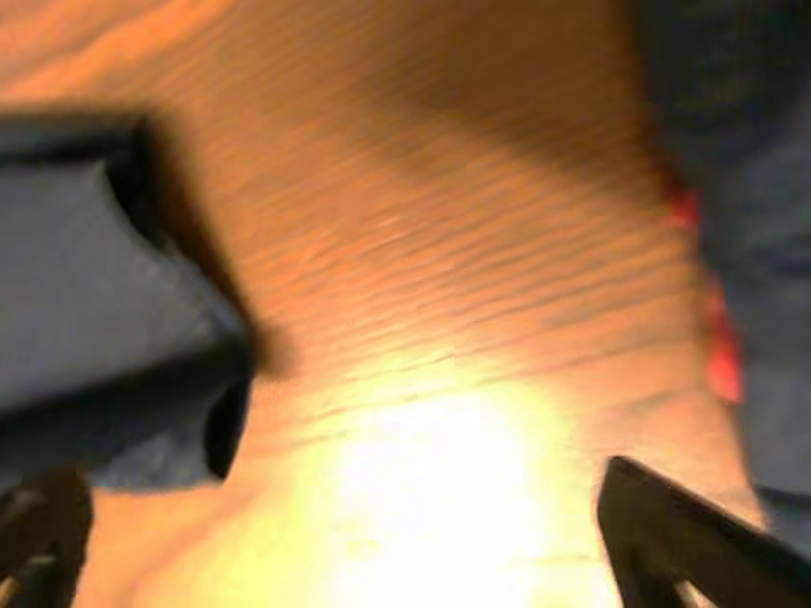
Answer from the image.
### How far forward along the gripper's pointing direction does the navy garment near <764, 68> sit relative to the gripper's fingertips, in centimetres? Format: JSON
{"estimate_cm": 8.2}

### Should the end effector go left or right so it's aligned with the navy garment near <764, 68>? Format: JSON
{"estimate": "right"}

